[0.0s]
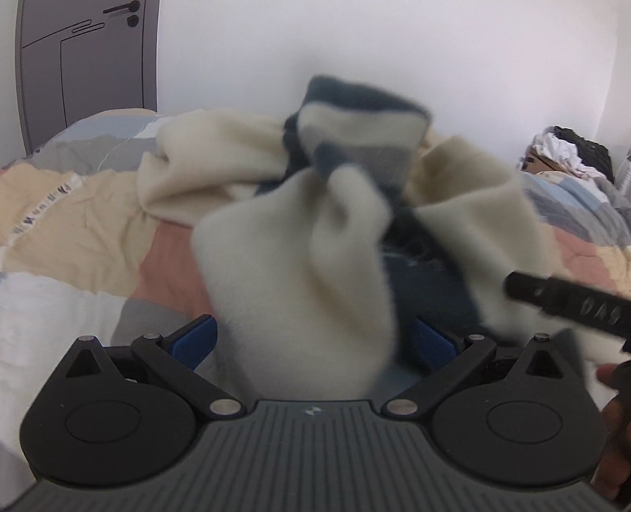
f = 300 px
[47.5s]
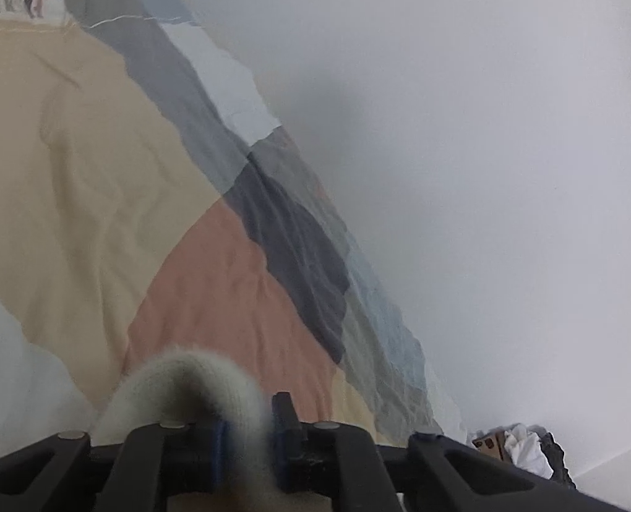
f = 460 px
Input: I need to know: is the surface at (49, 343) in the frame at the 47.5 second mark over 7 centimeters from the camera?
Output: Yes.
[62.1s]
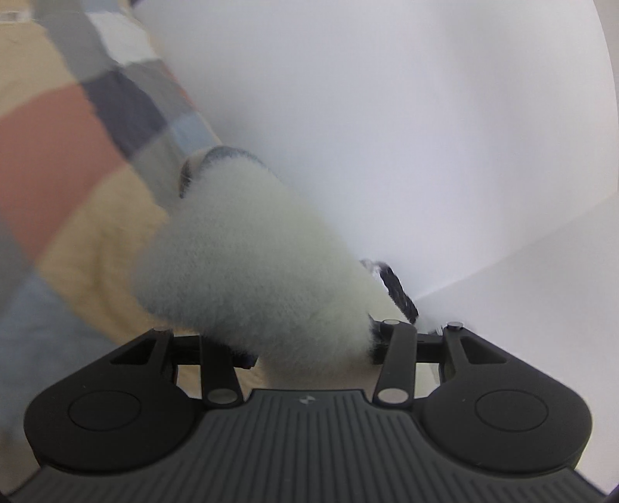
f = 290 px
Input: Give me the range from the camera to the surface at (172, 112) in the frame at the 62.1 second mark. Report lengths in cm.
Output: 47.6 centimeters.
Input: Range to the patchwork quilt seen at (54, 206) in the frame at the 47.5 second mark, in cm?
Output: 19.5 centimeters.
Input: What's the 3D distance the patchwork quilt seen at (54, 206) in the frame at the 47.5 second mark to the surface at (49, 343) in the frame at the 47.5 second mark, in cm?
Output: 7.4 centimeters.
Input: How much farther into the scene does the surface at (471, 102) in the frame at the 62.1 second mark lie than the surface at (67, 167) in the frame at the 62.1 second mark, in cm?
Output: 60.9 centimeters.
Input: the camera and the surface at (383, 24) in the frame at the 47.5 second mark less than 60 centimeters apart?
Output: No.
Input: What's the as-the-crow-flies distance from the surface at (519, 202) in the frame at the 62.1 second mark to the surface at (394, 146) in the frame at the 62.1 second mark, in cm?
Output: 67.7 centimeters.
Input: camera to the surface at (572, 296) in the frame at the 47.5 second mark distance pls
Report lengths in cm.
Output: 116.0 centimeters.
